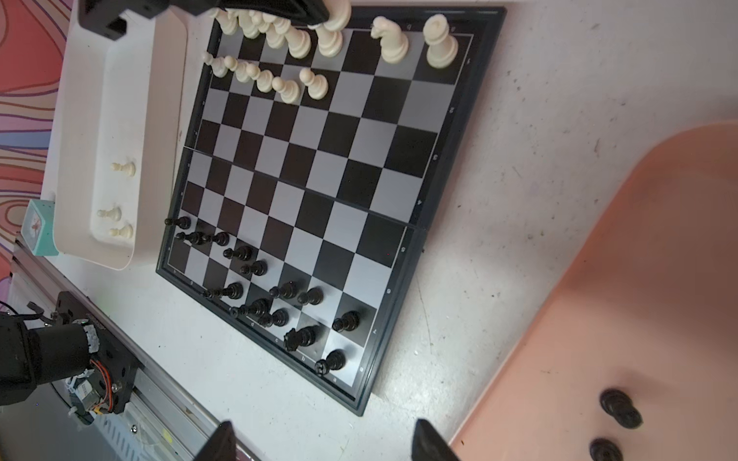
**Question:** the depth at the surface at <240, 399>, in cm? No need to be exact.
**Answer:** 28 cm.

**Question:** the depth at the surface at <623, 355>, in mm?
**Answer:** 186 mm.

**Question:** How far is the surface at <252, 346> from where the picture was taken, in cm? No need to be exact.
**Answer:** 28 cm.

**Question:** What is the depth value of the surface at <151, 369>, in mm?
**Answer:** 333 mm.

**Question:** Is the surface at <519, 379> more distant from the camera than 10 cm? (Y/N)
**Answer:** Y.

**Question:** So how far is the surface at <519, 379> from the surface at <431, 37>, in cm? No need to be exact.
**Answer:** 19 cm.

